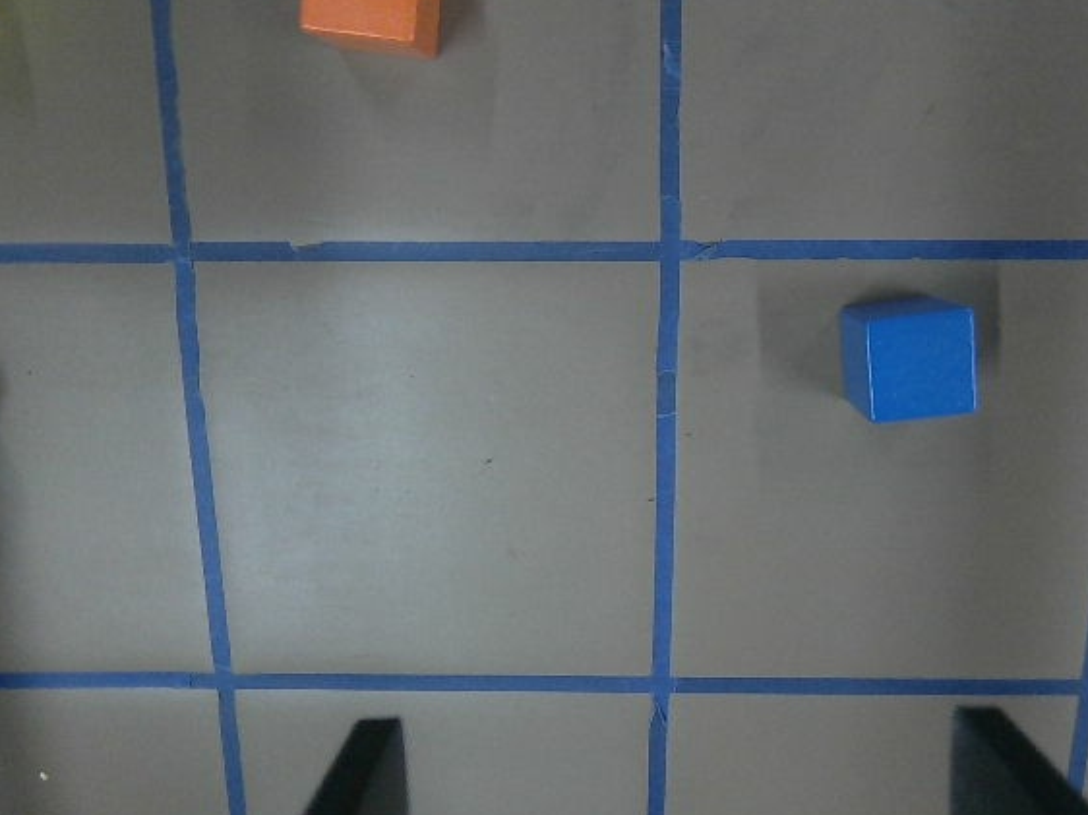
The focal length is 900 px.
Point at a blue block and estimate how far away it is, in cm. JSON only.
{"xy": [908, 349], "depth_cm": 41.1}
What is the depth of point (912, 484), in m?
0.48
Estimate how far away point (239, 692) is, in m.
0.51
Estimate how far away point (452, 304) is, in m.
0.46
